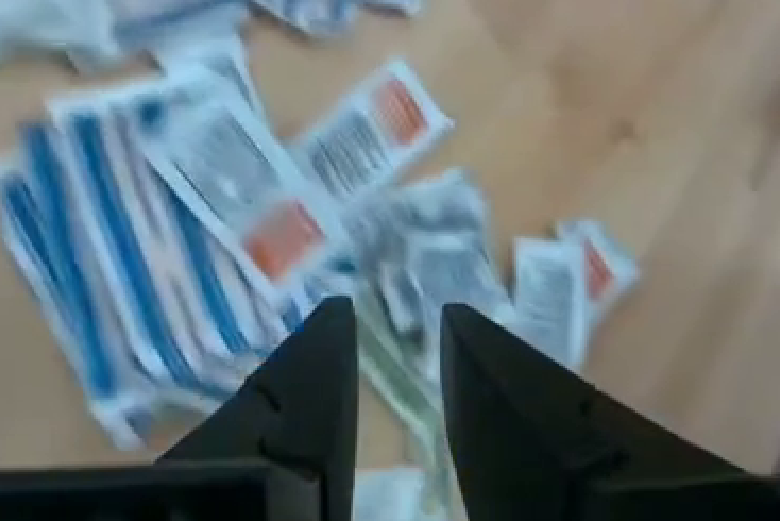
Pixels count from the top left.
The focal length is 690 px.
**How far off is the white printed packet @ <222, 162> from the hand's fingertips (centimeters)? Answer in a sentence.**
Measured at the fingertips, my distance to the white printed packet @ <222, 162> is 10.7 centimeters.

